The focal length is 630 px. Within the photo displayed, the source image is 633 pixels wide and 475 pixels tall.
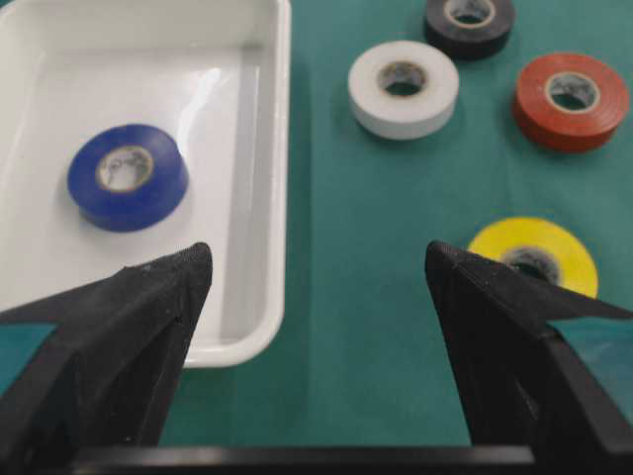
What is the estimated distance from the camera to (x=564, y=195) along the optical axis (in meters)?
0.41

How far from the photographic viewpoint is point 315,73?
47.3cm

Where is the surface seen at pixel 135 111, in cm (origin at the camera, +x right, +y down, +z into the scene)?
(-12.8, -9.0, 46.5)

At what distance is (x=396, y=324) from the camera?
0.37m

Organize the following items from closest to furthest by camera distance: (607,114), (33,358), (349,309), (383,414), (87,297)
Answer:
(33,358), (87,297), (383,414), (349,309), (607,114)

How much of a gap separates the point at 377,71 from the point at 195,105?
0.14 metres

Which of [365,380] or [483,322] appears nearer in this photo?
[483,322]

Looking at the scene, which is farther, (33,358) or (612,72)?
(612,72)

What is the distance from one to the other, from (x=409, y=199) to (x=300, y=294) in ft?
0.32

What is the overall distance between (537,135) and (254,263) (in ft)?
0.68

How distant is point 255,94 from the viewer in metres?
0.47

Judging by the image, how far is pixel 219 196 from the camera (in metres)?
0.42

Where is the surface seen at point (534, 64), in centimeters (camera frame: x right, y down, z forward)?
(15.9, -11.8, 44.2)

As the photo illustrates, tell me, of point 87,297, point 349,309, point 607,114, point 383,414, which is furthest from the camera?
point 607,114

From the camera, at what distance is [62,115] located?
468 mm

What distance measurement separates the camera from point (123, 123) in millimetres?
460

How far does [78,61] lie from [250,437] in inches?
12.84

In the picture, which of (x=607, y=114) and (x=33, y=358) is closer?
(x=33, y=358)

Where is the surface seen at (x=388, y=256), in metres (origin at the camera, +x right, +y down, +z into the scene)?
(0.050, 0.015, 0.391)

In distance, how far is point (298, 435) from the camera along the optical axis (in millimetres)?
341

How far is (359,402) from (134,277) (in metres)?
0.26

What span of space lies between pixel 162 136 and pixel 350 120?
13.1cm

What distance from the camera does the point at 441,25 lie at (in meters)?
0.47
